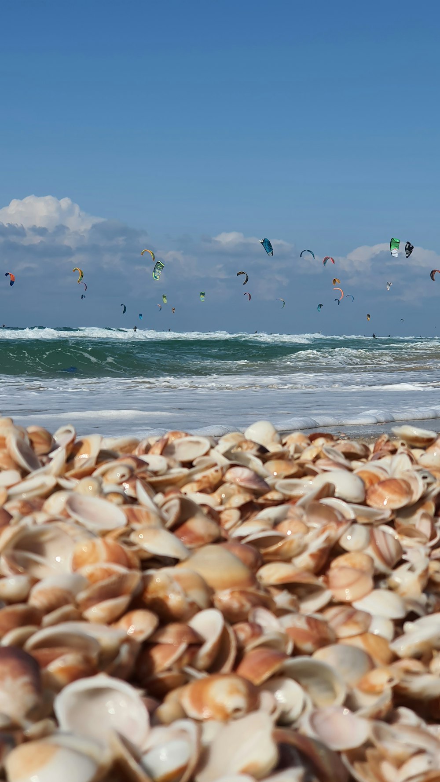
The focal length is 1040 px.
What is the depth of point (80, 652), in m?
0.323
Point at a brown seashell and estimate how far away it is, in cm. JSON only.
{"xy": [219, 697], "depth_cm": 32.0}
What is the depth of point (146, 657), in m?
0.341
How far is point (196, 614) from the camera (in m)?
0.364
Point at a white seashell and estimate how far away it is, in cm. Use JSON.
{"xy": [102, 709], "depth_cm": 31.2}
